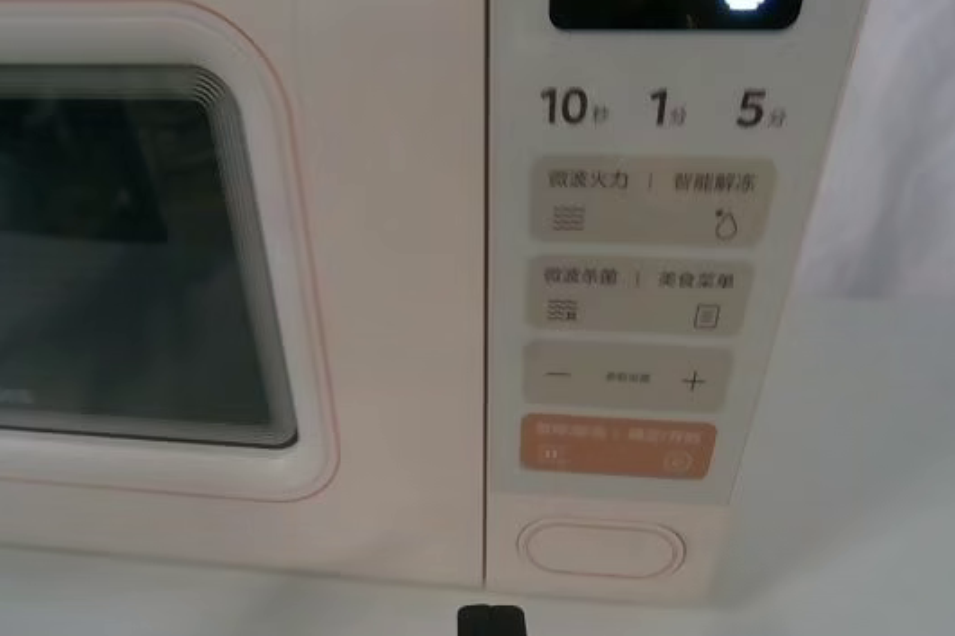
Q1. The button near (566,546): how long?
1. 27 mm
2. 58 mm
3. 123 mm
4. 265 mm
A1. 2

